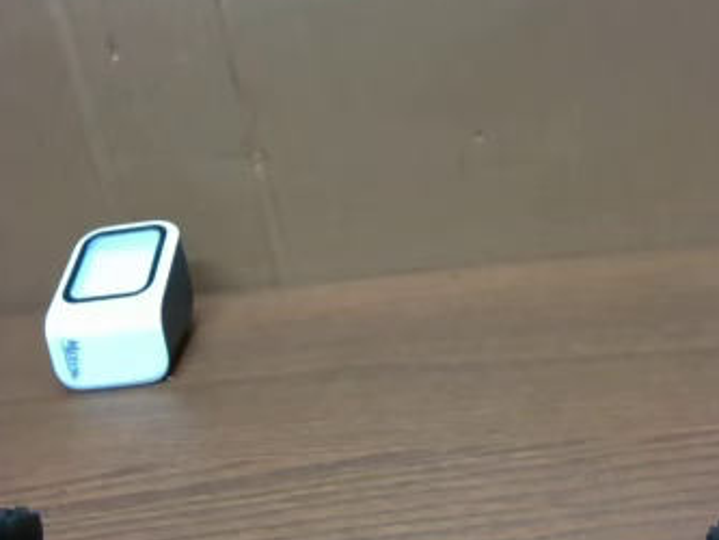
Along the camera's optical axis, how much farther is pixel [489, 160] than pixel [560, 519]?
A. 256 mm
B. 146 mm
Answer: A.
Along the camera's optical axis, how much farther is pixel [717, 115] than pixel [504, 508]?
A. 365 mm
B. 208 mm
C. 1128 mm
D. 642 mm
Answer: B.
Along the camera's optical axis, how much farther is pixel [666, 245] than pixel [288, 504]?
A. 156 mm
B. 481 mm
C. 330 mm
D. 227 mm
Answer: D.
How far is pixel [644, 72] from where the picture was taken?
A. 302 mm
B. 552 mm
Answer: B.
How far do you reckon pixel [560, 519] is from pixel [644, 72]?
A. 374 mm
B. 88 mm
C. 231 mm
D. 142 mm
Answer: A.
